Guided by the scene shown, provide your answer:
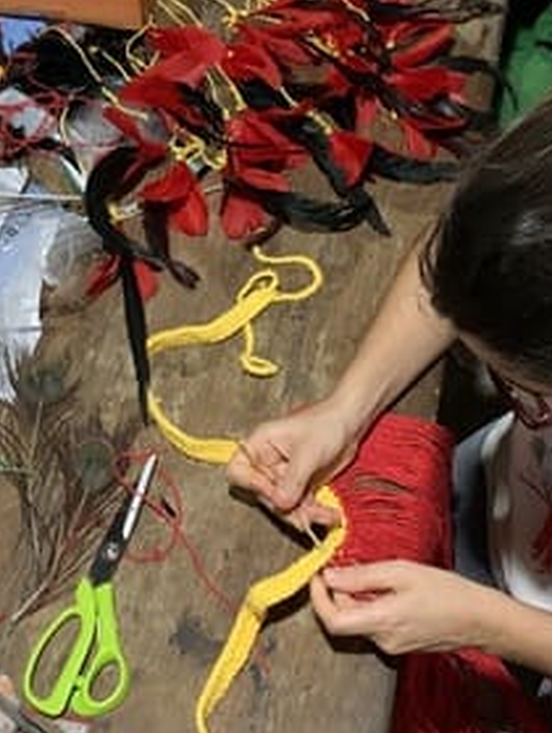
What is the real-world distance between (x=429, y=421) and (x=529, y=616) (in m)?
0.19

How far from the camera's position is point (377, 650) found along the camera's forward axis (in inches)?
43.0

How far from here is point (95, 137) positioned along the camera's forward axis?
1.38m

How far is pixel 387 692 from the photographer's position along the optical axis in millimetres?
1074

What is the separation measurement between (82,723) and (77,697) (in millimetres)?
20

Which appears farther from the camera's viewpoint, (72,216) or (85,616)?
(72,216)

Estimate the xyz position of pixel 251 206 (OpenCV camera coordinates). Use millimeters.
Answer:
(-24, -157, 1313)

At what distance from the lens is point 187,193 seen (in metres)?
1.31

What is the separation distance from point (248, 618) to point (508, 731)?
412mm

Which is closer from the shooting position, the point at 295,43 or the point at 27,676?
the point at 27,676

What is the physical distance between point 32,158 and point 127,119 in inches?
4.2

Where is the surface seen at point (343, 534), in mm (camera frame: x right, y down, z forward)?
(56, 137, 1129)

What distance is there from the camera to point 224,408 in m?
1.21

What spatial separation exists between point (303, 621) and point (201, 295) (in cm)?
33

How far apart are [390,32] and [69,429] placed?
1.86ft

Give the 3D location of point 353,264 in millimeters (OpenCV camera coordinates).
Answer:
(75, -99, 1300)

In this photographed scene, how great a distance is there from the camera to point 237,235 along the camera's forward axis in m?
1.30

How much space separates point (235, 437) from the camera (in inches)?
46.8

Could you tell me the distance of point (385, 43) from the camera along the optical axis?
1420mm

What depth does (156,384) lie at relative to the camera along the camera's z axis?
1.22 meters

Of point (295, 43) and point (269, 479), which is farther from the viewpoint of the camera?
point (295, 43)
